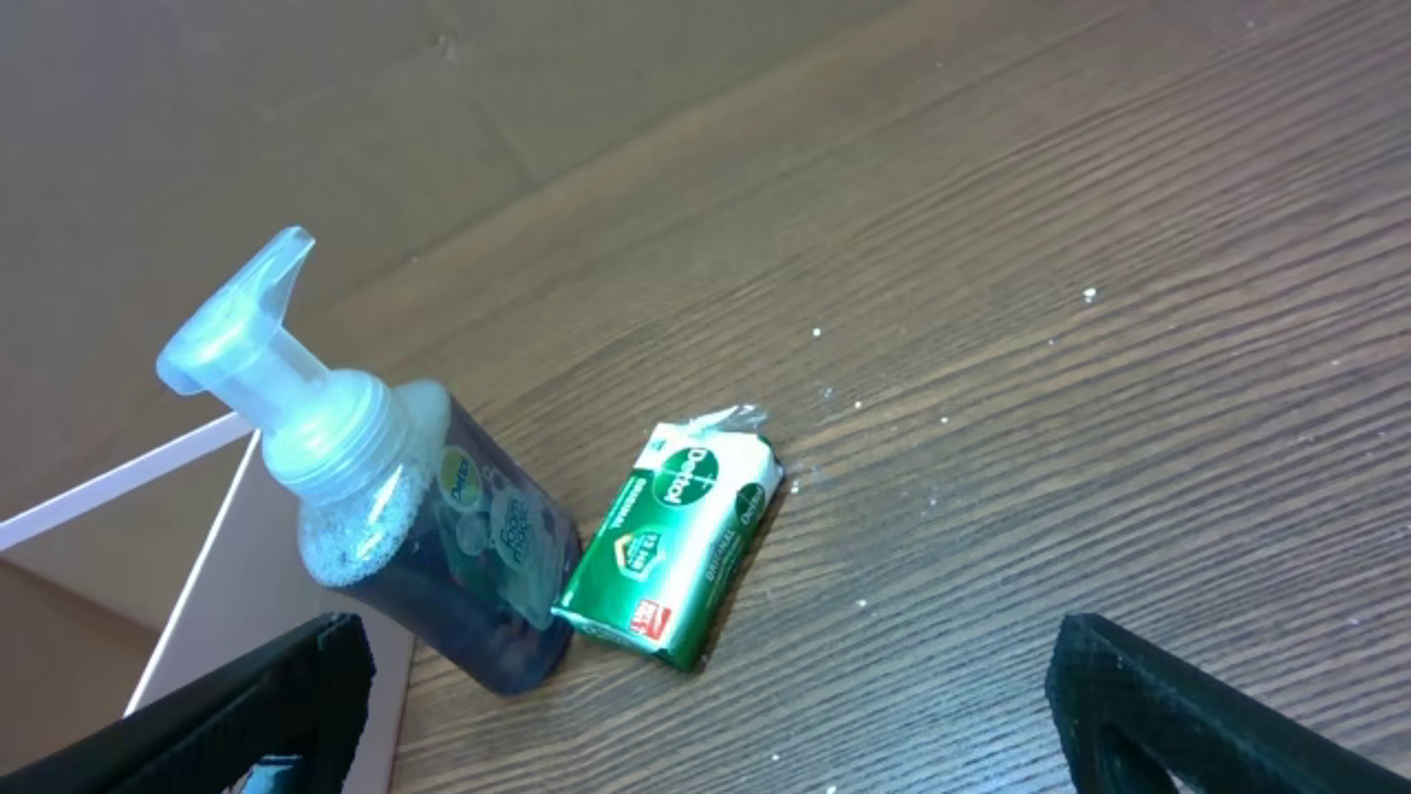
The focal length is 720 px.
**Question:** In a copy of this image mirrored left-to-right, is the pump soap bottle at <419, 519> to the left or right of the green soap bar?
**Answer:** right

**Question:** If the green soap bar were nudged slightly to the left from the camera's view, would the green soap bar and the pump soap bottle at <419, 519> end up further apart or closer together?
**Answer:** closer together

